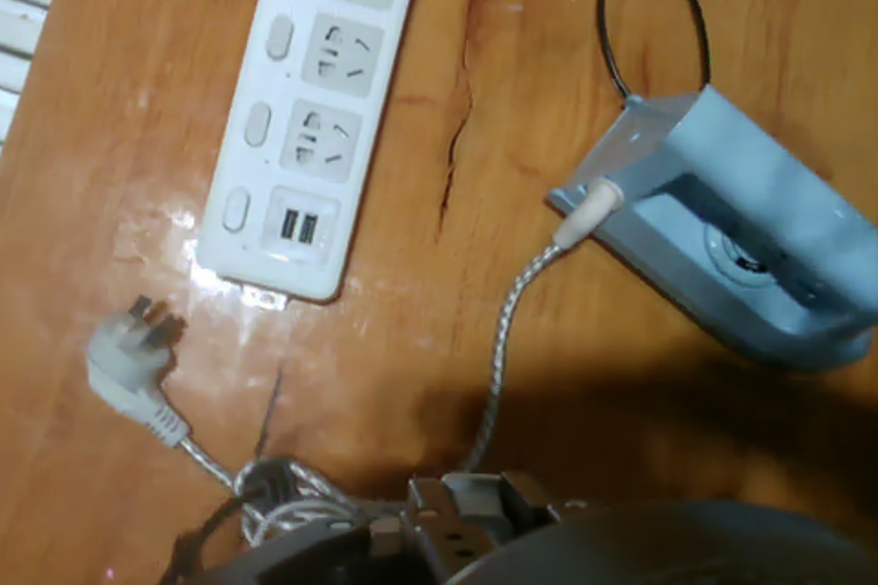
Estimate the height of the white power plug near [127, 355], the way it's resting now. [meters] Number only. 0.034
